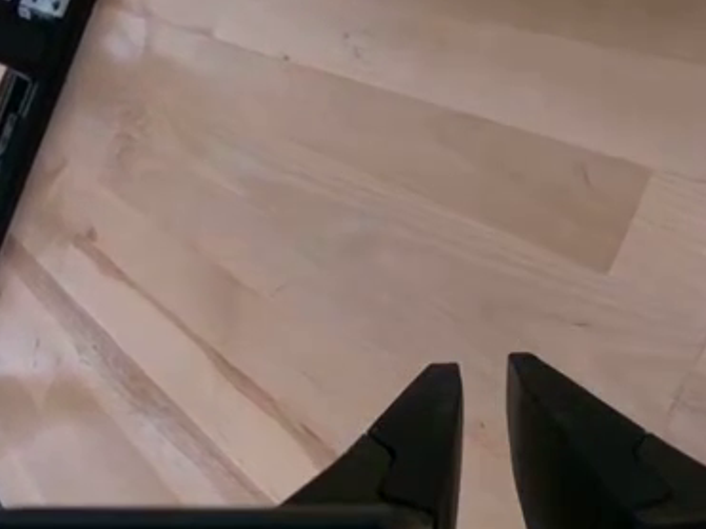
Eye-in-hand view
Which object, point (229, 427) or point (549, 69), has more distance to the camera?
(A) point (549, 69) (B) point (229, 427)
(B)
Check whether the distance from the camera to point (377, 120) exceeds 700 mm.
(A) Yes (B) No
(B)
Please tell me the depth of point (349, 0) as seen from the camera.
(A) 386 mm (B) 572 mm
(A)
distance camera point (6, 90)
(A) 147 mm (B) 310 mm (C) 653 mm (D) 1375 mm
(C)
Which of point (623, 333) and point (214, 368) is at the front, depth-wise?
(A) point (623, 333) (B) point (214, 368)
(A)
need distance point (229, 427) to point (623, 333)
(A) 132 mm (B) 243 mm (C) 72 mm (D) 447 mm
(B)
